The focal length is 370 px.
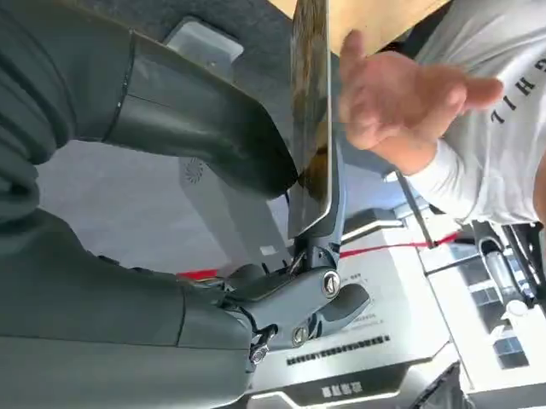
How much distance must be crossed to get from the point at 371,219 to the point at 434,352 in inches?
78.54

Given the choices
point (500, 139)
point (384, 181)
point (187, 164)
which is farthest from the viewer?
point (384, 181)

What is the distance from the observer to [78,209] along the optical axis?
103.20 inches

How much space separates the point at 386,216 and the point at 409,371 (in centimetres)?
218.5

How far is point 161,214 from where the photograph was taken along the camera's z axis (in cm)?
319.3

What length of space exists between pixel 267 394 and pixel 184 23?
5.976 metres

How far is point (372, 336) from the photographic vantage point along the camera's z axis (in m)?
5.152

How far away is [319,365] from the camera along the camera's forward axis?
557.3 centimetres

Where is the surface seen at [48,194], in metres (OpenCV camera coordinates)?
(-1.361, -0.059, 2.300)

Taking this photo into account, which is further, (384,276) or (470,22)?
(384,276)

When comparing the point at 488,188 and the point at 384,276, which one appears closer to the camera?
the point at 488,188

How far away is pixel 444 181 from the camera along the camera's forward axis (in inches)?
26.80

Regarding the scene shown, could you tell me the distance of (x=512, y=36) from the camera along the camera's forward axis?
0.669 meters

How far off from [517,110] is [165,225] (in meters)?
3.184

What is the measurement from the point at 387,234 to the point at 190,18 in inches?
182.52

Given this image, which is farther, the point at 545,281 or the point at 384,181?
the point at 384,181

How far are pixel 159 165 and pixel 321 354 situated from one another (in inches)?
170.54

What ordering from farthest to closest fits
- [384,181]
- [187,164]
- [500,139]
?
[384,181], [187,164], [500,139]

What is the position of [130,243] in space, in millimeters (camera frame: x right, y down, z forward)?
(-1377, 380, 3663)

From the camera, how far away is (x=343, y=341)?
539.3 cm

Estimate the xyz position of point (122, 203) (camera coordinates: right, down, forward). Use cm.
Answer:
(-108.9, -0.8, 273.6)

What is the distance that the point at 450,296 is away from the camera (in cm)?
517.1

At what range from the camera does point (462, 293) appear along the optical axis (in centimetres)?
508.8
